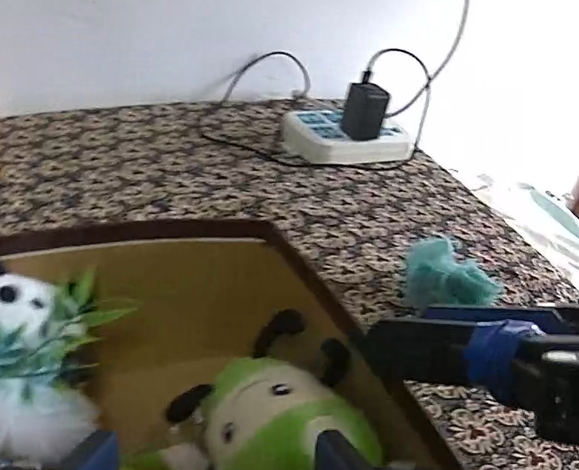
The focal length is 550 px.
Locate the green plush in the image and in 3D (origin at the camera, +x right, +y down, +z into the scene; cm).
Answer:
[274, 445], at (-0.6, 9.2, 23.0)

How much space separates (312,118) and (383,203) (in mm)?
160

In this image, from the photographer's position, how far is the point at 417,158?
0.777 metres

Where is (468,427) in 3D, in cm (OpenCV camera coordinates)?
(13.8, 14.1, 38.5)

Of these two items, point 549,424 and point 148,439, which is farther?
point 148,439

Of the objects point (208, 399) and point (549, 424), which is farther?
point (208, 399)

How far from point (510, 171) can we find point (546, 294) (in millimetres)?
704

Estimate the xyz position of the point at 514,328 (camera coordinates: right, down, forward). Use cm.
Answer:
(6.1, 2.3, 13.9)

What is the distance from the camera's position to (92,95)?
0.700 m

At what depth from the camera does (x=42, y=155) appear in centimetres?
57.4

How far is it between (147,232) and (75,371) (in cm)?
9.1

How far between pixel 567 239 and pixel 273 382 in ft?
3.005

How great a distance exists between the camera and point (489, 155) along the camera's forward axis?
1.216m

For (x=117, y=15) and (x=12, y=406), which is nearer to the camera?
(x=12, y=406)

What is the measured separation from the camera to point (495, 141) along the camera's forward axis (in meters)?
1.200

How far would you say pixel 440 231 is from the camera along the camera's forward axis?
621 millimetres

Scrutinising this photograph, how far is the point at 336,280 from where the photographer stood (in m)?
0.497

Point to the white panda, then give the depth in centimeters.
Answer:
(7,388), 23.5 centimeters

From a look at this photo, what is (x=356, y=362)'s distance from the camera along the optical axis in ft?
0.898
